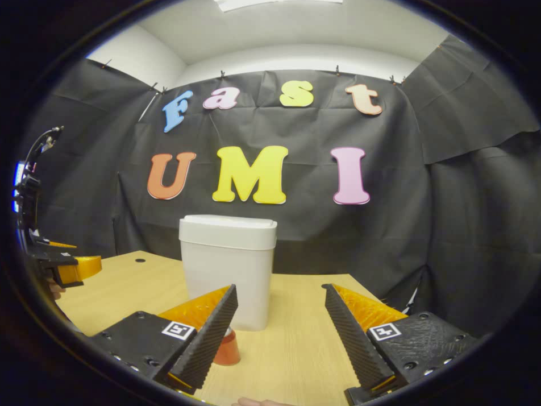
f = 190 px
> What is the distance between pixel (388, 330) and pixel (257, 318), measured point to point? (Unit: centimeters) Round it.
36 centimeters
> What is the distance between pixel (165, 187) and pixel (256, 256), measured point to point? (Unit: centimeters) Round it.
80 centimeters
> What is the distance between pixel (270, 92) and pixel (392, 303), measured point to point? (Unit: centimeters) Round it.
147 centimeters
